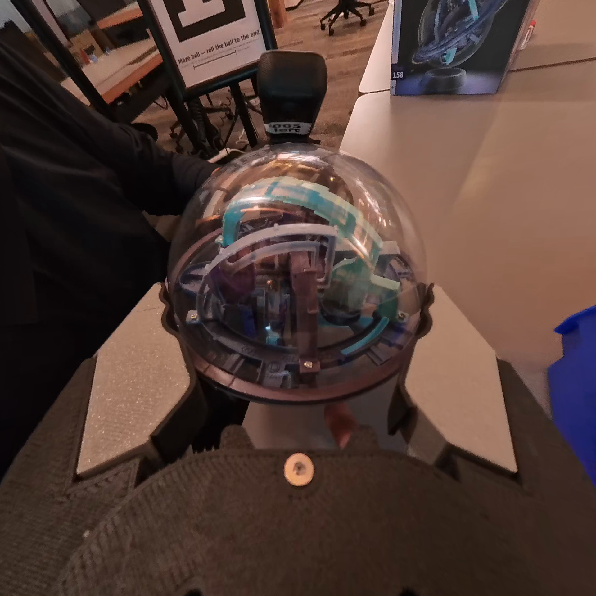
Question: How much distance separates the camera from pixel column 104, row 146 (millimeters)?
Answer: 310 millimetres from the camera.

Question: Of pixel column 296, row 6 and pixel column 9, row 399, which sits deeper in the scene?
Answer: Pixel column 296, row 6 is further away.

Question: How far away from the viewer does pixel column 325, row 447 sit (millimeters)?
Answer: Maybe 200 millimetres.

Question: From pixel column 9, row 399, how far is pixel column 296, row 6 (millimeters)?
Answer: About 6565 millimetres, straight-line.

